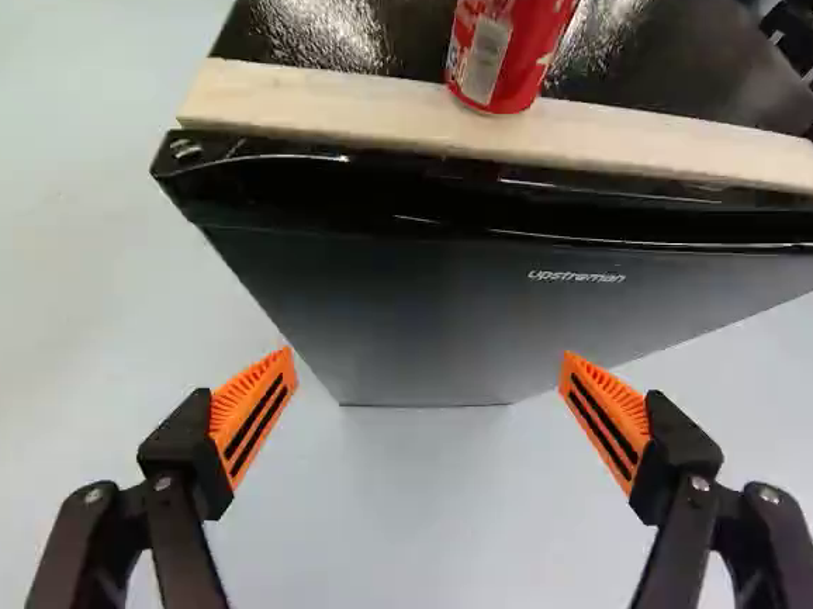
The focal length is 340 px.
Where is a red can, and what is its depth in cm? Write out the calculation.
Pixel: (523, 18)
Endpoints: (456, 8), (565, 27)
Size in the image = sqrt((565 - 456)^2 + (27 - 8)^2) = 111 px
Physical size ≈ 5.4 cm
Depth = focal length * physical size / size in the image = 340 * 5.4 / 111 = 16.5 cm
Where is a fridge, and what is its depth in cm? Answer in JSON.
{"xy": [405, 287], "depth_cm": 24.9}
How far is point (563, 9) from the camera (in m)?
0.152
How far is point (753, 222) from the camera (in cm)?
21.2
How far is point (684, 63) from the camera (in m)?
0.264
